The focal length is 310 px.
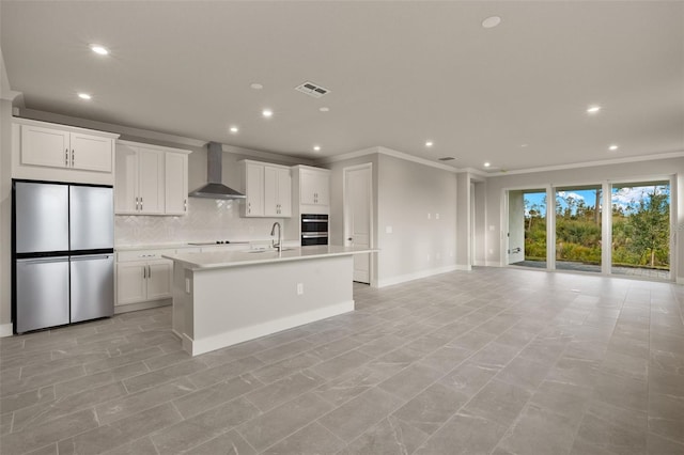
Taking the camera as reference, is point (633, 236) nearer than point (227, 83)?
No

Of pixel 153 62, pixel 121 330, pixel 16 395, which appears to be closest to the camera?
pixel 16 395

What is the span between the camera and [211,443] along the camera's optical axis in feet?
5.77

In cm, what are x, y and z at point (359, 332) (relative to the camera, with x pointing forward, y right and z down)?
(357, 20, 120)

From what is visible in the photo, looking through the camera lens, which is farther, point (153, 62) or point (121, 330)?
point (121, 330)

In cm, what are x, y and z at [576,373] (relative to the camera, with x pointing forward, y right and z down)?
(260, 194, 121)

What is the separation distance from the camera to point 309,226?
6.67 metres

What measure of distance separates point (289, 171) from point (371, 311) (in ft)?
11.6

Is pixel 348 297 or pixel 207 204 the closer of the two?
pixel 348 297

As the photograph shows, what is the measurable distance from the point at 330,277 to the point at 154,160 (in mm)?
3315

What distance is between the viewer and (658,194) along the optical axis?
271 inches

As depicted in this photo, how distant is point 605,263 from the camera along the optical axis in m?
7.38

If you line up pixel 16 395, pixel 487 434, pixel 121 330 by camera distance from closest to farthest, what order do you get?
pixel 487 434 < pixel 16 395 < pixel 121 330

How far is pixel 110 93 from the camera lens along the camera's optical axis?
3590mm

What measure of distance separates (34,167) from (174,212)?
1721 millimetres

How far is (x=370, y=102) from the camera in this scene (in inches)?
152

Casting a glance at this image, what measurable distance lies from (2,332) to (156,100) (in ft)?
10.2

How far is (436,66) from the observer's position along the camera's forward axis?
299 centimetres

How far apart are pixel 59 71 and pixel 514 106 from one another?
5045 mm

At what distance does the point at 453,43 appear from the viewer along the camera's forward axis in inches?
102

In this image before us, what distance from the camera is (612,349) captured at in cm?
307

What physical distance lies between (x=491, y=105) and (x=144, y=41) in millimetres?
3756

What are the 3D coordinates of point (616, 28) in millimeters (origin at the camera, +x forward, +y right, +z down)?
(2383, 2080, -1512)
